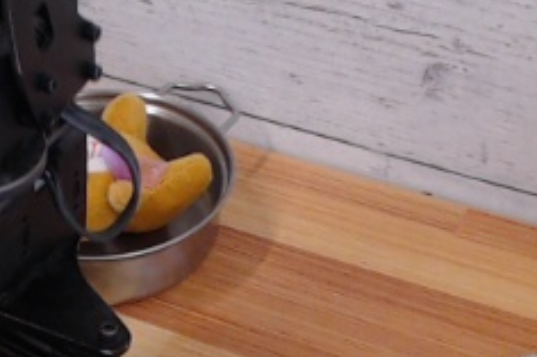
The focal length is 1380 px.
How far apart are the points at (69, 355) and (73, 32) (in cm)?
9.1
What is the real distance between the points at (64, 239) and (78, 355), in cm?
3.7
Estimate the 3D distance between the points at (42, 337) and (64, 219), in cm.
3.5
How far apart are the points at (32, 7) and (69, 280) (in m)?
0.09
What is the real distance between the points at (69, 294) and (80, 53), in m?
0.07
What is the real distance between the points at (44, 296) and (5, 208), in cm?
3.3
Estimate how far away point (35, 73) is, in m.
0.34
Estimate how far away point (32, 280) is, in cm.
39.4
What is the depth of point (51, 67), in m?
0.34
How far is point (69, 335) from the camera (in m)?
0.38
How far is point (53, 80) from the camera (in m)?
0.35
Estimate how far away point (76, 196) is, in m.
0.40
